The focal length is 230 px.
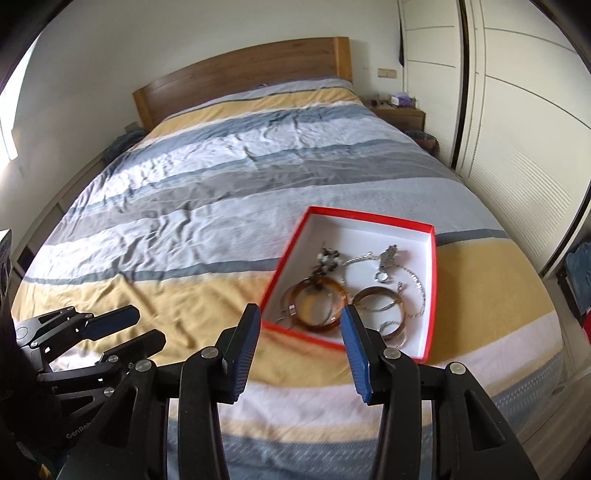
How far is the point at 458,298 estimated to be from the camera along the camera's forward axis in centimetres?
25.7

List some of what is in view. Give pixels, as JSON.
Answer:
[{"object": "thin silver chain", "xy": [419, 287]}]

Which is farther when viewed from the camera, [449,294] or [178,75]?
[178,75]

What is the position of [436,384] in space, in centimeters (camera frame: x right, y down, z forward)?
(4.8, 4.7, 6.0)

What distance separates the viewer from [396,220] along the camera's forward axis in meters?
0.327

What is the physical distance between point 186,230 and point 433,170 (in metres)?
0.612

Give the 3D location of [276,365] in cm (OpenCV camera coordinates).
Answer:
(-2.8, 13.5, 24.4)

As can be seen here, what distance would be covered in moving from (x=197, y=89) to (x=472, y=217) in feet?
6.586

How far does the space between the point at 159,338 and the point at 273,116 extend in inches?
45.22

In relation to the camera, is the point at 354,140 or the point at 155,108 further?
the point at 155,108

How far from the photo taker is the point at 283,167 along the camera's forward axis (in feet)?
1.850

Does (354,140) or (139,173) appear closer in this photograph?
(354,140)

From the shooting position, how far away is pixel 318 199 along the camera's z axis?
1.443ft

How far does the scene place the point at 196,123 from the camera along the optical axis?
1192mm

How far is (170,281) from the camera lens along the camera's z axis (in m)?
0.353

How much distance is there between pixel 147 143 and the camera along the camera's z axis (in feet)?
3.878

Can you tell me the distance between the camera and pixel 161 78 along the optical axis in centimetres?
123.2

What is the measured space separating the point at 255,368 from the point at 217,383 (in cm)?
20.6
